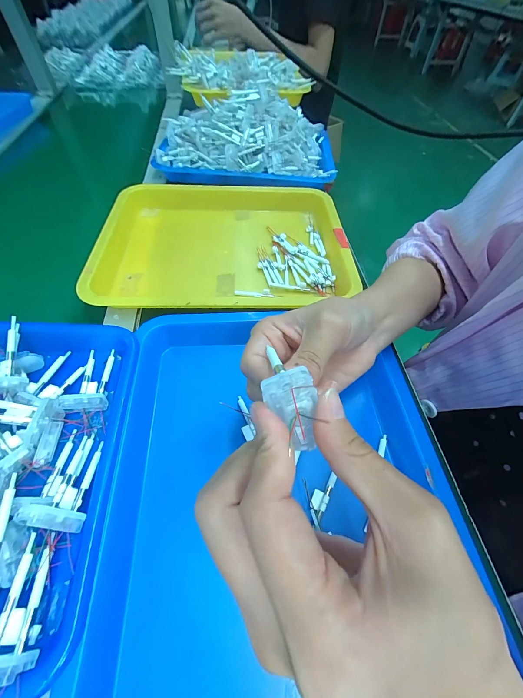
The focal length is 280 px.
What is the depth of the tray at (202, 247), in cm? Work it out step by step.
Edges: (79, 276), (360, 276)
Actual size ≈ 40.7 cm
Size in the image = 360 − 79 = 281 px
Distance = focal length × actual size ÷ size in the image = 280 × 40.7 ÷ 281 = 40.6 cm
